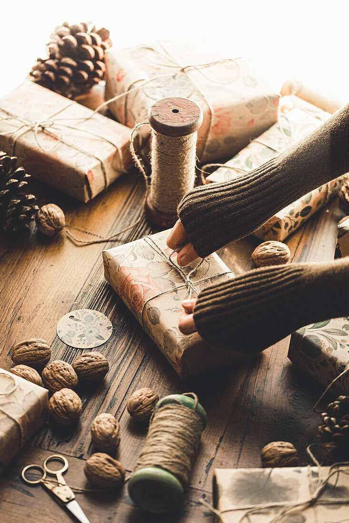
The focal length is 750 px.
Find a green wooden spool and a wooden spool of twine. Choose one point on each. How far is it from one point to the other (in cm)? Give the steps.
Green wooden spool: pixel (158, 479), depth: about 70.5 cm
Wooden spool of twine: pixel (172, 157), depth: about 93.6 cm
Offset across the image: about 33.3 cm
Depth offset = 93.6 - 70.5 = 23.1 cm
Total distance = sqrt(offset across the image^2 + depth offset^2) = sqrt(33.3^2 + 23.1^2) = 40.5 cm
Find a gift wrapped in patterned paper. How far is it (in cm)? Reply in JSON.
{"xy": [196, 82], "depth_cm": 107.1}
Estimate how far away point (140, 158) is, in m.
1.079
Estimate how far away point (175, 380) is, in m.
0.836
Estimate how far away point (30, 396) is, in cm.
76.7
